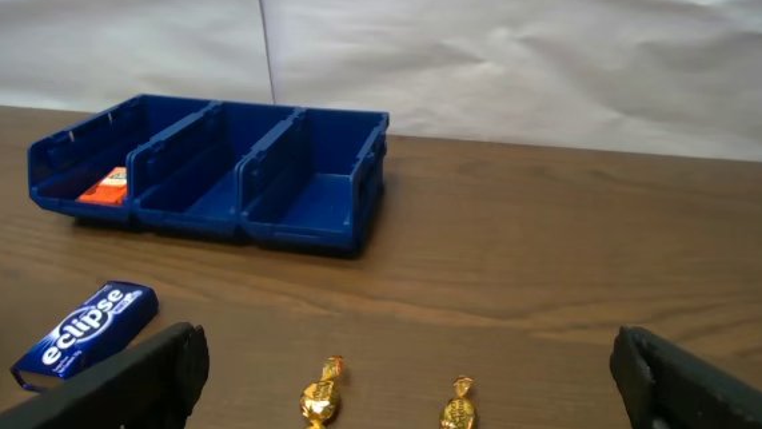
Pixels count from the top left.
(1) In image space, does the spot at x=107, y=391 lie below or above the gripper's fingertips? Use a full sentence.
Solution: In the picture, the spot at x=107, y=391 is below the gripper's fingertips.
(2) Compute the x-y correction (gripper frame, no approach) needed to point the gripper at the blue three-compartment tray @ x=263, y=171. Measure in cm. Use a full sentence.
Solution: To center the blue three-compartment tray @ x=263, y=171 on the tool axis, the gripper moves 14.0 centimeters to the left and 9.3 centimeters down.
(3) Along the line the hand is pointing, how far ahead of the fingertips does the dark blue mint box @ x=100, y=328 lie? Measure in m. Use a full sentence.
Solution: Measured along the approach axis, the fingertips are short of the dark blue mint box @ x=100, y=328 by 0.128 meters.
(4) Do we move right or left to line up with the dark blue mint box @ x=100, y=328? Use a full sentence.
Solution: In this image, the dark blue mint box @ x=100, y=328 sits on the gripper's left.
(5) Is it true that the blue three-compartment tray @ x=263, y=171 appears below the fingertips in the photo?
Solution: No.
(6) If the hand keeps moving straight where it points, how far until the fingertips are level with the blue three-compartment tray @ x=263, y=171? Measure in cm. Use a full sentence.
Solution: Along the tool axis, the blue three-compartment tray @ x=263, y=171 sits beyond the tool tip by 27.7 centimeters.
